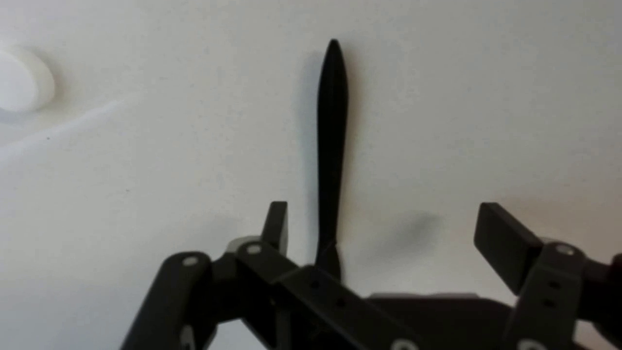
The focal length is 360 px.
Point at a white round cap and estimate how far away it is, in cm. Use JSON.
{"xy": [21, 80], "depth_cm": 15.6}
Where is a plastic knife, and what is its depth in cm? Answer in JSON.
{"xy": [332, 136], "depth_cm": 15.7}
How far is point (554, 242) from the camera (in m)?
0.122
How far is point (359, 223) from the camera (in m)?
0.180
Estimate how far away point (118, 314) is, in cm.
21.5
